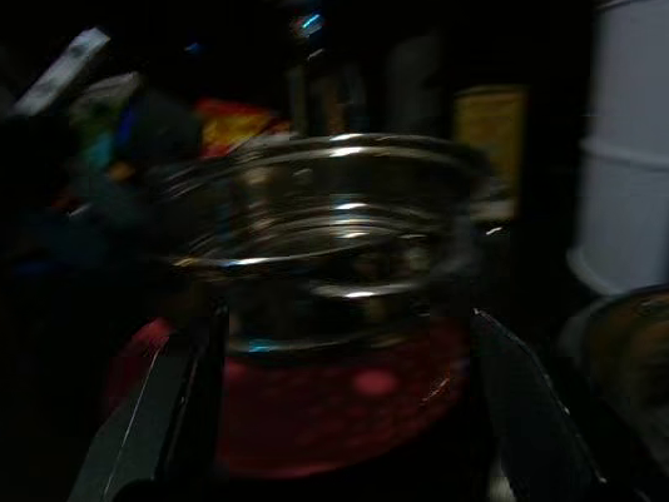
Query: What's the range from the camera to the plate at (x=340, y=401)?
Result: 23.5 centimetres
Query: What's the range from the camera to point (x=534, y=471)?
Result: 8.3 centimetres
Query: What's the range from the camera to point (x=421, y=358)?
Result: 25.2 centimetres
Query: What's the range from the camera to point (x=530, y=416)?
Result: 8.5 centimetres
